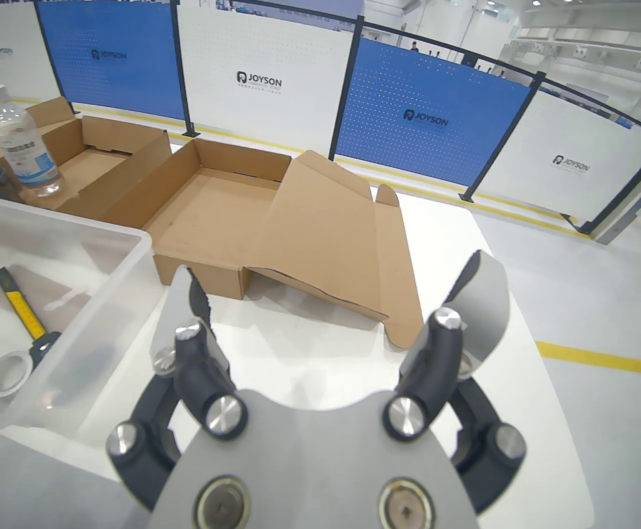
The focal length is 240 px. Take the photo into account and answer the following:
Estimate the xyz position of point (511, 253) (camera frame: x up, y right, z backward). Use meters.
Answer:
(0.009, 1.524, -1.861)

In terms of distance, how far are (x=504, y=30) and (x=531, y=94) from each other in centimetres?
94.0

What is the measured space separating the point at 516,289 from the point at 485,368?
65.91 inches

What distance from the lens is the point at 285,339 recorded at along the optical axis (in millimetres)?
304

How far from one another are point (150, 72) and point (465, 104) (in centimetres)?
281.9

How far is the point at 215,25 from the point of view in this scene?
5.881 ft

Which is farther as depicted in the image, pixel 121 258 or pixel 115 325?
pixel 121 258

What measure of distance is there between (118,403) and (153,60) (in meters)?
2.913

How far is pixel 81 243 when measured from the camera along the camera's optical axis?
0.907 ft

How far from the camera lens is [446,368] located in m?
0.069

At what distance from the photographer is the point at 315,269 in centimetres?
32.9

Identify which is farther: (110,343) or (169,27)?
(169,27)

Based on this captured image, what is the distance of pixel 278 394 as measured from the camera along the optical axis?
260mm

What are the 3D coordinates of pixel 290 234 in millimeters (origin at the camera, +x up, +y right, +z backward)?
(30, -43, -352)

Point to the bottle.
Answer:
(22,149)

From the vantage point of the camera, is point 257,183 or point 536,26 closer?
point 257,183

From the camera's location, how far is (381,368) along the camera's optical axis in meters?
0.298

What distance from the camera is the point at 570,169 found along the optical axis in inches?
81.40
